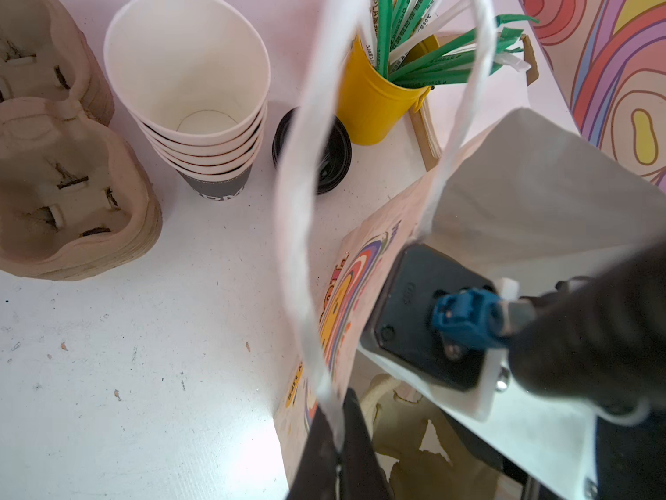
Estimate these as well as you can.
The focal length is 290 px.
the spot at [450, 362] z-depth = 8.8 cm.
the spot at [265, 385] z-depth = 32.2 cm.
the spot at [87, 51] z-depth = 23.9 cm.
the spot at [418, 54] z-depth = 32.5 cm.
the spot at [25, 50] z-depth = 24.9 cm.
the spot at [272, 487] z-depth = 31.1 cm.
